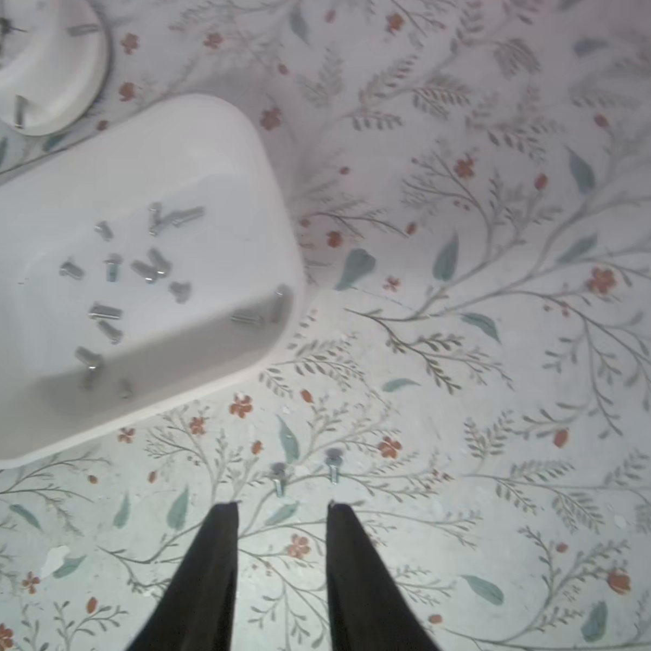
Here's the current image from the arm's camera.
How far left/right must the TCP travel to sit in line with the stray screw at (69, 269)?
Options: 17.1 cm to the left | 17.1 cm to the right
17.1 cm to the left
depth of the stray screw at (69, 269)
Options: 29.2 cm | 63.9 cm
29.2 cm
